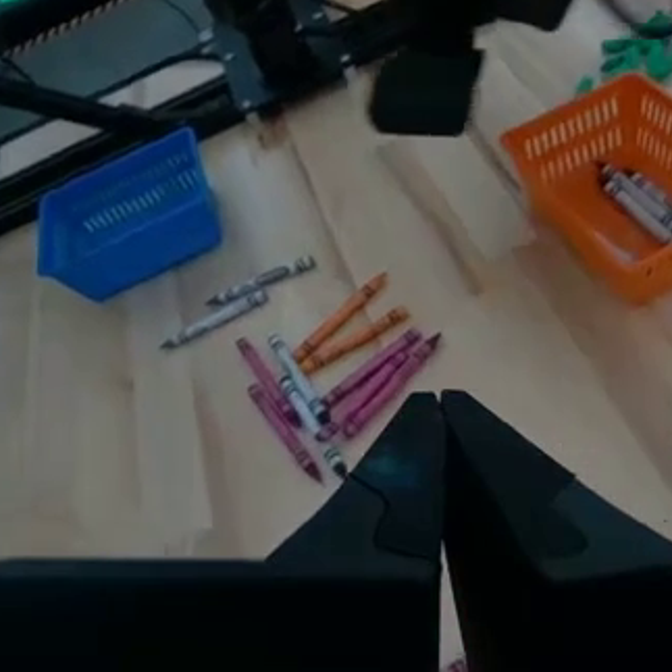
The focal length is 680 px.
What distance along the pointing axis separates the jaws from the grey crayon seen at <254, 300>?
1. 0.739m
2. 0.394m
2.
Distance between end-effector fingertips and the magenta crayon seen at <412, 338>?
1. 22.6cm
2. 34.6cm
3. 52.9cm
2.
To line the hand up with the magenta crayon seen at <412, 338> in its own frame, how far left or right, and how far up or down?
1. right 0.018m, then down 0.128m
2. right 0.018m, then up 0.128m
1.
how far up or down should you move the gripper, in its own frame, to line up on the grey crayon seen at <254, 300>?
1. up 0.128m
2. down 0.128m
2.
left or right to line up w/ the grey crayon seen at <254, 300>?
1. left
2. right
1.
